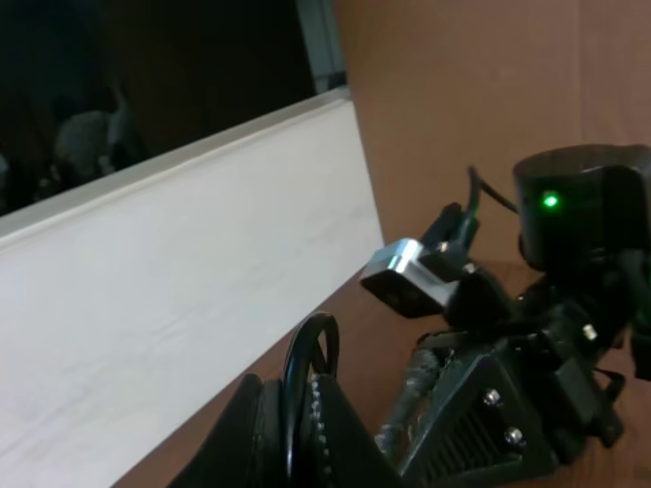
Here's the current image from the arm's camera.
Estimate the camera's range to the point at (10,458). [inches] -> 18.7 inches
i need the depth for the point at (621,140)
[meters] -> 0.708 meters
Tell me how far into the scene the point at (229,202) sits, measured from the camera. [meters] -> 0.706 meters
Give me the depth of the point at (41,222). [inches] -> 19.3 inches
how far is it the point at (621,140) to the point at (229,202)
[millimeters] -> 616 millimeters
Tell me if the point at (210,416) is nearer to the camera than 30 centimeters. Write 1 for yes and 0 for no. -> 0
